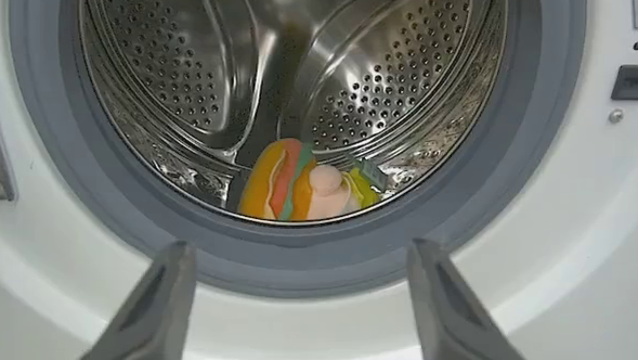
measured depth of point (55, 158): 340 mm
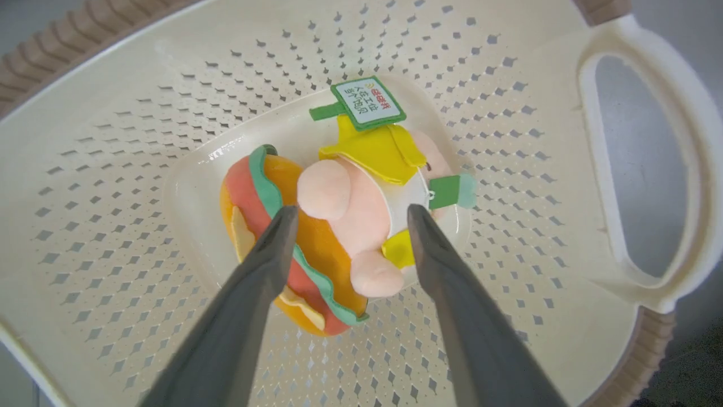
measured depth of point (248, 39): 117 mm
